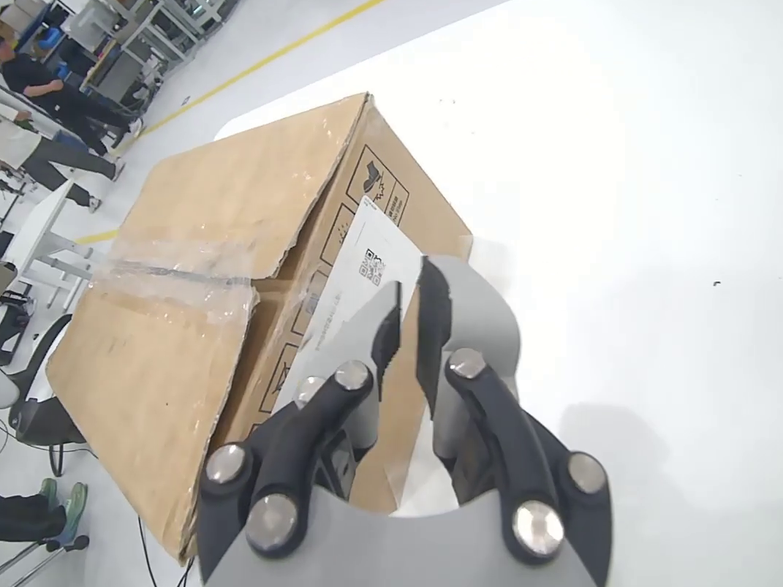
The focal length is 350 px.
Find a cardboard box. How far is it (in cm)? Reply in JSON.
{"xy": [178, 350], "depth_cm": 19.2}
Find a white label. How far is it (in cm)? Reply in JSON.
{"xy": [376, 254], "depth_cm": 21.4}
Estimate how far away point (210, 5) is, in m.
3.825
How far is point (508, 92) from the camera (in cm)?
36.6
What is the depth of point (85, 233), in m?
3.378
